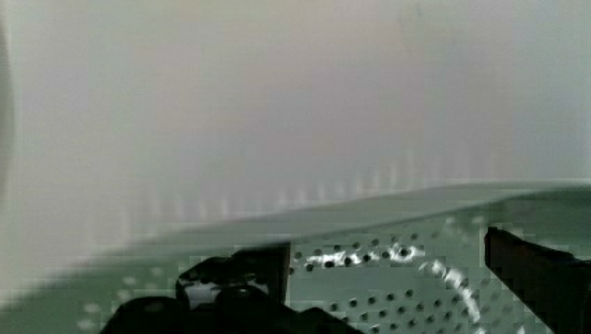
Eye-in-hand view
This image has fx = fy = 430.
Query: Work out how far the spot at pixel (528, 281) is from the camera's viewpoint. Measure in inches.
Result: The camera is 5.6 inches from the spot at pixel (528, 281).
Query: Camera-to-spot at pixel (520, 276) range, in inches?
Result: Roughly 5.8 inches.
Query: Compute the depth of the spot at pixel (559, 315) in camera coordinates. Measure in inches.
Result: Its depth is about 4.9 inches.
